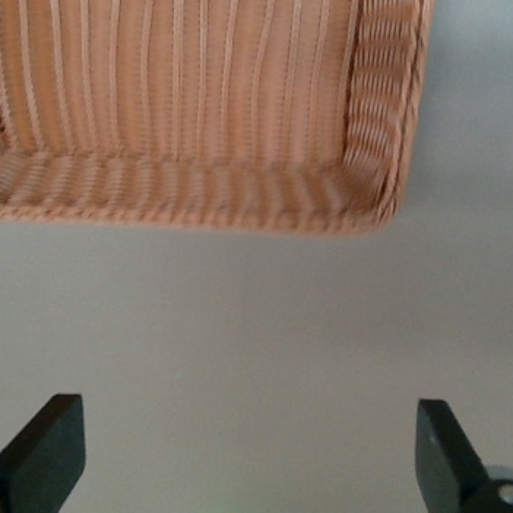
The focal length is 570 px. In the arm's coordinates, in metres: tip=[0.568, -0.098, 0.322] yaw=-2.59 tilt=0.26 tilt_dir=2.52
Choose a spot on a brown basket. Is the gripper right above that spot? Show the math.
Brown basket: pixel (167, 41)
Going straight down, the gripper lands at: (233, 169)
Gap right in the picture ≈ -0.045 m
Gap up in the picture ≈ 0.100 m
Picture right, in the arm's axes = (cos(yaw), sin(yaw)) = (cos(-2.59), sin(-2.59)) = (-0.852, -0.524)
Picture up, in the arm's axes = (-sin(yaw), cos(yaw)) = (0.524, -0.852)
Move = gap right × picture right + gap up × picture up = -0.045 × (-0.852, -0.524) + 0.100 × (0.524, -0.852) = (0.091, -0.062) m
Target = tip + move = (0.568, -0.098) + (0.091, -0.062) = (0.659, -0.160) m
Distance to move = √(0.091² + (-0.062)²) = 0.110 m
Lined up (within 0.02 m)? 0.110 ≥ 0.02, so no
